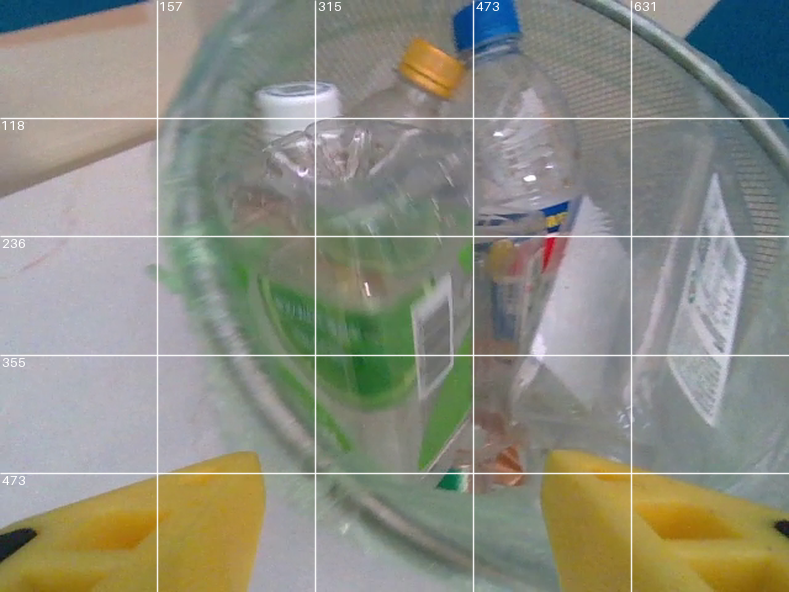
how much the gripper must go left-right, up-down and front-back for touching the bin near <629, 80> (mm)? To get to the bin near <629, 80>: 120 mm right, 64 mm up and 208 mm forward.
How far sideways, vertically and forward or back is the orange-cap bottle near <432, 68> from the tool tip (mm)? 14 mm right, 70 mm up and 183 mm forward, gripper frame.
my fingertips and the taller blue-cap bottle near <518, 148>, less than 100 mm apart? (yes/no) No
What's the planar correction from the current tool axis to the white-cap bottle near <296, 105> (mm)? 37 mm left and 59 mm up should do it.
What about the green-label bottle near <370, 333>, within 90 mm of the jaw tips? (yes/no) Yes
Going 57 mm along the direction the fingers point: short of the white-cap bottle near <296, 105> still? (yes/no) Yes
